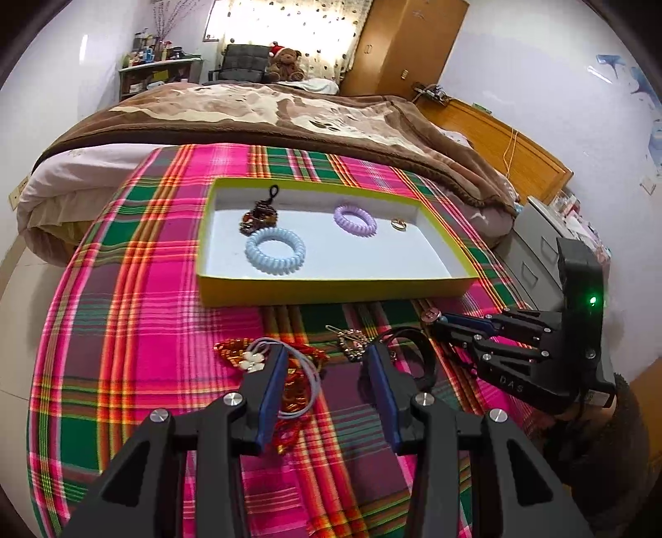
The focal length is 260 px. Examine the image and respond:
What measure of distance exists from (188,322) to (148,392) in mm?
61

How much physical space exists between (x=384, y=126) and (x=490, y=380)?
1.480 meters

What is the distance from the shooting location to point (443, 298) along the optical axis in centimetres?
26.0

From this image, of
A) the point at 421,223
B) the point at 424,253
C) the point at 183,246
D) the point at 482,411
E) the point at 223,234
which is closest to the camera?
the point at 482,411

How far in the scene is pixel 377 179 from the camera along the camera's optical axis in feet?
1.398

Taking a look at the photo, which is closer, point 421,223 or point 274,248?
point 274,248

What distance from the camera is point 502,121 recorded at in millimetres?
1087

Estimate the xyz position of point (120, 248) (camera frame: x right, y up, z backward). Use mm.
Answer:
(-197, 35, -182)

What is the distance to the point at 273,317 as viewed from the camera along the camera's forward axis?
0.190 m

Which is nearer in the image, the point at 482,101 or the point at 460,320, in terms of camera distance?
the point at 460,320

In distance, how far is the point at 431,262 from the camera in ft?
0.977

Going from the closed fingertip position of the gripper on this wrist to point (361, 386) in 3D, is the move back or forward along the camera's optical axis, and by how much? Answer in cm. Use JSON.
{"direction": "forward", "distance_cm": 4.1}

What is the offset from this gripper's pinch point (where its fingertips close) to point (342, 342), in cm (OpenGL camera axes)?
(1.2, -0.9, -5.9)

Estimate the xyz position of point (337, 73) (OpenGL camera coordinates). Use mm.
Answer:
(105, 2135, -1905)

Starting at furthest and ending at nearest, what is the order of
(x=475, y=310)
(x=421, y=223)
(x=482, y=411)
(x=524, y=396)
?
1. (x=421, y=223)
2. (x=475, y=310)
3. (x=482, y=411)
4. (x=524, y=396)

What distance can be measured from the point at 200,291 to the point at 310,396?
10.2 cm

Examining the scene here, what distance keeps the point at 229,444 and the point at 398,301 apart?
206 mm

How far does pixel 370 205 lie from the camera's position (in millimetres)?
322

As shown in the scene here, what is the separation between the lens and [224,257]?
213 mm

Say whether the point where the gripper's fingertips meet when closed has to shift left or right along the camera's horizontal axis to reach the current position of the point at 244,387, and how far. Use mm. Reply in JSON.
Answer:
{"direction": "left", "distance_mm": 30}

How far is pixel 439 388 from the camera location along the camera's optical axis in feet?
0.605

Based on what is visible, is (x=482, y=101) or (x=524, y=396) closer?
(x=524, y=396)

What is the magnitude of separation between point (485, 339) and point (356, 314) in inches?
4.43

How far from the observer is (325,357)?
0.555 ft

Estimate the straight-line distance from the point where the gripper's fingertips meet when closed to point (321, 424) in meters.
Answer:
0.057

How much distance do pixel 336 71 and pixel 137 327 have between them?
2.805 m

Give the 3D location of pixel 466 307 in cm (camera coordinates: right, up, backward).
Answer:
(16.3, -2.6, -26.4)
